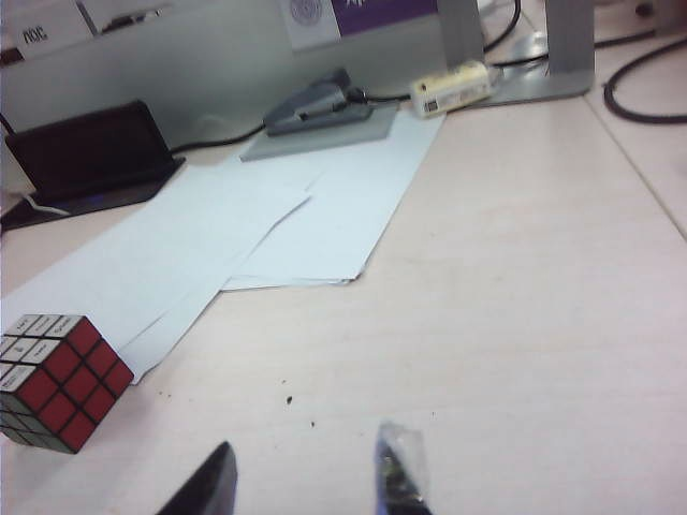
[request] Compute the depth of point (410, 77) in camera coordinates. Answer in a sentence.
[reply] The depth of point (410, 77) is 0.586 m.
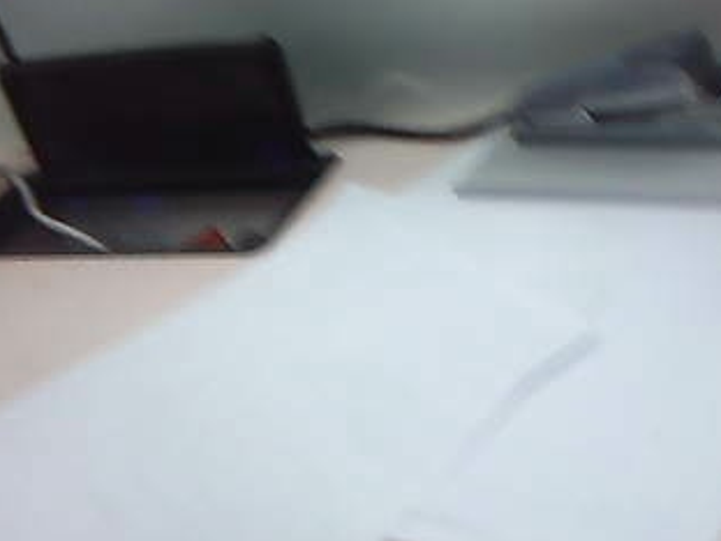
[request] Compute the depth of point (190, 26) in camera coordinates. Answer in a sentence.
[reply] The depth of point (190, 26) is 0.716 m.
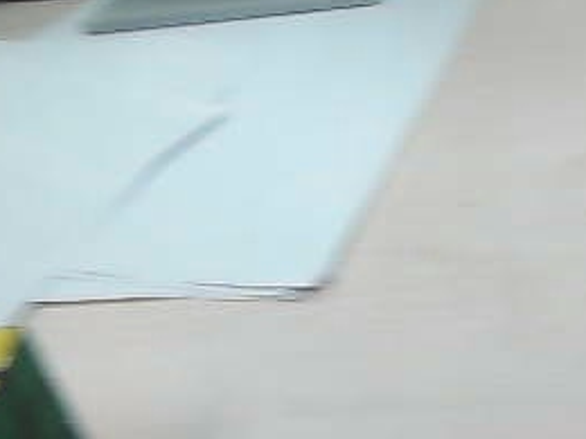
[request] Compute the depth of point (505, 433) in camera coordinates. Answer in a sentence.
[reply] The depth of point (505, 433) is 0.285 m.
